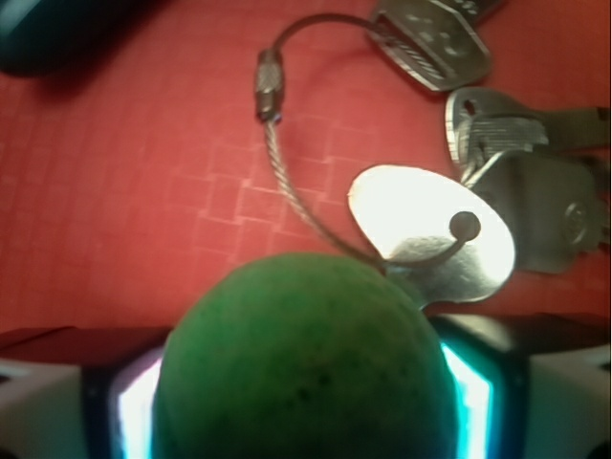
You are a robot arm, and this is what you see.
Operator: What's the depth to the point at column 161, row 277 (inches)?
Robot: 2.7 in
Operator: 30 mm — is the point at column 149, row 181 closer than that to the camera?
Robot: no
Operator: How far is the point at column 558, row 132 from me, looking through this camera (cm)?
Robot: 6.3 cm
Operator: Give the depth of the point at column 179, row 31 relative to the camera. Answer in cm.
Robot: 7.5 cm
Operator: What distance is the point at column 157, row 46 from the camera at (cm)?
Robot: 7.5 cm
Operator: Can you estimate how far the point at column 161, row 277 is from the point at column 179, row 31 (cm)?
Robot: 6.1 cm
